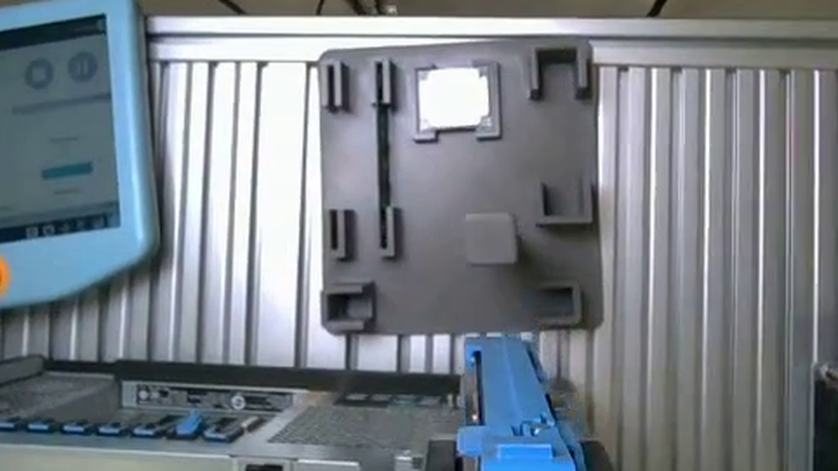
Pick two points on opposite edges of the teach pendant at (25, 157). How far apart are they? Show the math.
True span ≈ 22.6 cm
Edges: (15, 5), (36, 303)
Apparent span = √((36 − 15)² + (303 − 5)²) = 299 px
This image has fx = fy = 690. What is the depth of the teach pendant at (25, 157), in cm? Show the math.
Depth = focal length × true span / apparent span = 690 × 22.6 / 299 = 52.2 cm
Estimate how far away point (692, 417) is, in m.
0.498
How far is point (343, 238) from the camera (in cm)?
49.5
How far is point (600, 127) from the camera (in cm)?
51.5
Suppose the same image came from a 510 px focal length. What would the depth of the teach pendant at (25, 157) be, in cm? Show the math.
Depth = focal length × true span / apparent span = 510 × 22.6 / 299 = 38.5 cm
